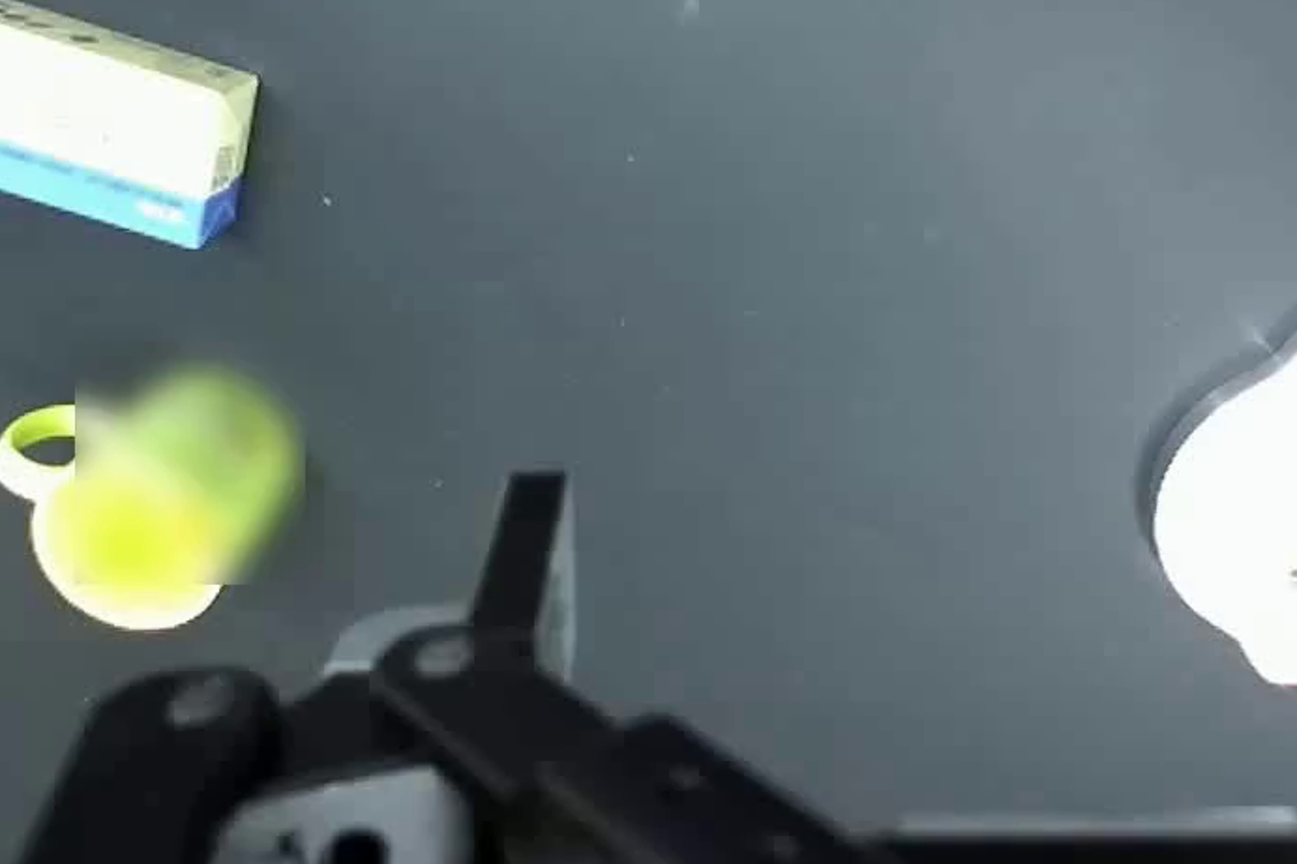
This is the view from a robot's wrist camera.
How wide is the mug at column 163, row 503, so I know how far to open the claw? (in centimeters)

Around 13.0 centimeters

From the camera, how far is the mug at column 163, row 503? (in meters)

Around 0.600 meters

